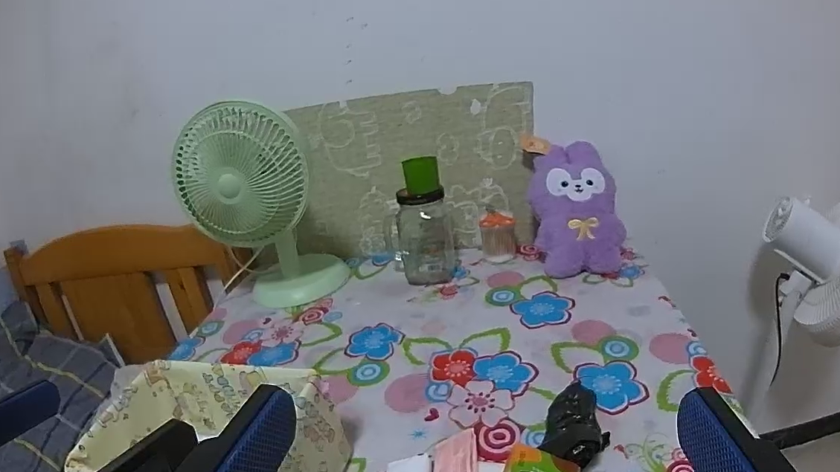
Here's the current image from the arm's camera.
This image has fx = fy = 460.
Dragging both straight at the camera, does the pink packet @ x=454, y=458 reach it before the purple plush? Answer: yes
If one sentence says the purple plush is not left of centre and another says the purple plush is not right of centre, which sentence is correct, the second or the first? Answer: the first
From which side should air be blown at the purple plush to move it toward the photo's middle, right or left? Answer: right
